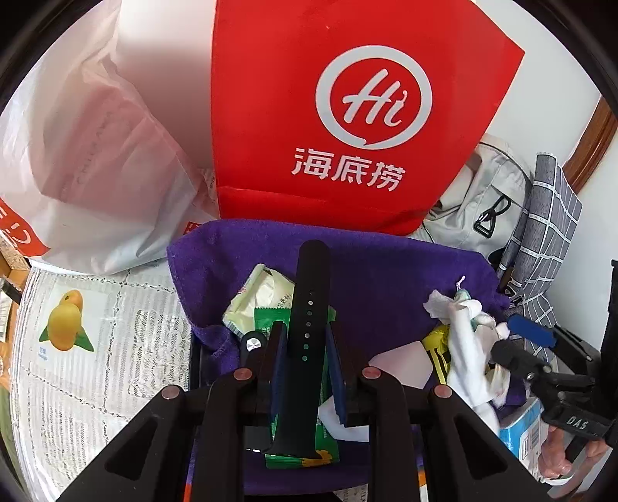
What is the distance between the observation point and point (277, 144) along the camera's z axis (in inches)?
6.34

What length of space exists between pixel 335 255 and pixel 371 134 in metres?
0.114

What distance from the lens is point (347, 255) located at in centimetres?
22.4

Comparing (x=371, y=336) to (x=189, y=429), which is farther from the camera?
(x=371, y=336)

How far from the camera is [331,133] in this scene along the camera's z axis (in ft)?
0.501

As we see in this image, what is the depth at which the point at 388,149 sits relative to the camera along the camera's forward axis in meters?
0.164

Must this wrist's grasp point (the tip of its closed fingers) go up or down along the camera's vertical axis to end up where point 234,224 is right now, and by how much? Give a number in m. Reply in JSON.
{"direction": "up", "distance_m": 0.072}

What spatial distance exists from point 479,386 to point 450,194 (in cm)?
21.6

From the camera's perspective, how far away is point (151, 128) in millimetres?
125

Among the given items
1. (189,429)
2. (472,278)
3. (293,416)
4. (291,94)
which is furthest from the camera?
(472,278)

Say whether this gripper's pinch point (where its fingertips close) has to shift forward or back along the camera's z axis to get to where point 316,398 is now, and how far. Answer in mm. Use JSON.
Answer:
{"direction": "back", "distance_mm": 20}

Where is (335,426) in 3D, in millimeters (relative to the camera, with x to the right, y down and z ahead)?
(20, 103, 128)

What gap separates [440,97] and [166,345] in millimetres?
289

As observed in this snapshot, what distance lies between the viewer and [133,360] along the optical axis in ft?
0.489

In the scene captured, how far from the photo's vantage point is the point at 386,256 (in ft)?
0.769

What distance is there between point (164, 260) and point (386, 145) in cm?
22.3

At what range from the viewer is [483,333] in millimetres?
160

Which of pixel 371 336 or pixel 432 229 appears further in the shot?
pixel 432 229

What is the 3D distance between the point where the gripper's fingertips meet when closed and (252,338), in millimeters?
46

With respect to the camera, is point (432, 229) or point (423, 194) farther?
point (432, 229)

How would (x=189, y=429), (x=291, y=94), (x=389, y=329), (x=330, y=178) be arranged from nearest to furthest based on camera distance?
(x=189, y=429) → (x=291, y=94) → (x=330, y=178) → (x=389, y=329)

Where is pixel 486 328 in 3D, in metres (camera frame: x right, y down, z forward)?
(0.163, 0.054, 0.163)

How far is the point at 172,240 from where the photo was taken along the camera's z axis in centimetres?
19.1

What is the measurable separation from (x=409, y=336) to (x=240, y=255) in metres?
0.176

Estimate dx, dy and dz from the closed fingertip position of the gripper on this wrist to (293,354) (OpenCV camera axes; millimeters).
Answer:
(-6, 10, -13)

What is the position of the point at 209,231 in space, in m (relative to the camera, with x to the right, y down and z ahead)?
(-0.079, -0.030, 0.182)

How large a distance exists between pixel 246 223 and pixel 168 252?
0.071m
